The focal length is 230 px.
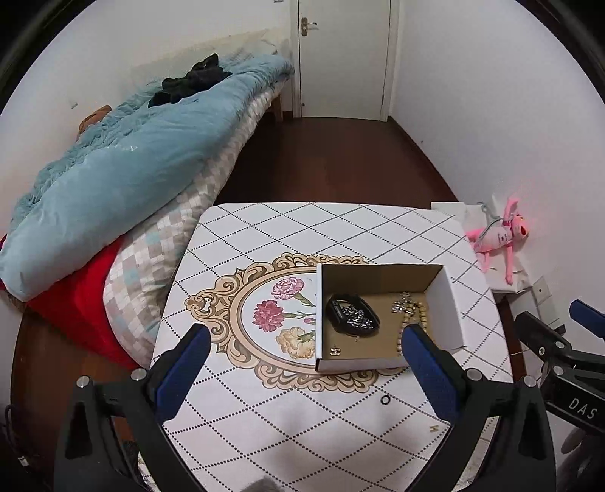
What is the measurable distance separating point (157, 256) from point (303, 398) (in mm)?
341

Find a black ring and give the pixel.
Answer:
(385, 400)

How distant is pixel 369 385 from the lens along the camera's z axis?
0.810 feet

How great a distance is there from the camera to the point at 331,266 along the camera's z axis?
0.28 metres

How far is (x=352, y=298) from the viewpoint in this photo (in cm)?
30.4

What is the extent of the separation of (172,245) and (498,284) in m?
0.95

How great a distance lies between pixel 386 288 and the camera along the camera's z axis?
0.31 metres

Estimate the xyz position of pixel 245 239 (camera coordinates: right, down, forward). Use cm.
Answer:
(-10.3, -3.1, 39.4)

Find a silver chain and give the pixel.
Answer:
[352,315]

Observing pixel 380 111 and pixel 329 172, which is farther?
pixel 380 111

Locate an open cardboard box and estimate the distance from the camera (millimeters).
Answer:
(449,298), 250 millimeters

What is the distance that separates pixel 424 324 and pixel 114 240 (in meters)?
0.54

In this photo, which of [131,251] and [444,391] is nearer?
[444,391]

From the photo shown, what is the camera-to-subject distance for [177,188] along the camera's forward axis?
1.426 ft

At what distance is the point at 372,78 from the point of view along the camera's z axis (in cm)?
154.9

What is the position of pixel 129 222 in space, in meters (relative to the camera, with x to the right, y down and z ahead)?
(-0.326, -0.064, 0.336)

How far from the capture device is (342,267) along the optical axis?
278 millimetres

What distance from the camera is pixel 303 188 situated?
46.68 inches

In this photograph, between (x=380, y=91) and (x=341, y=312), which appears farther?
(x=380, y=91)

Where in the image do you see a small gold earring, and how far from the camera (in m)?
(335, 351), 0.275 m

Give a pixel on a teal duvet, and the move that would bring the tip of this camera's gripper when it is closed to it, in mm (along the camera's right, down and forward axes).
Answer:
(125, 166), offset (-340, -206, 186)

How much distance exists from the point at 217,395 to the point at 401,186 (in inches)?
51.78

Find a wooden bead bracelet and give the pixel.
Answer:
(414,318)
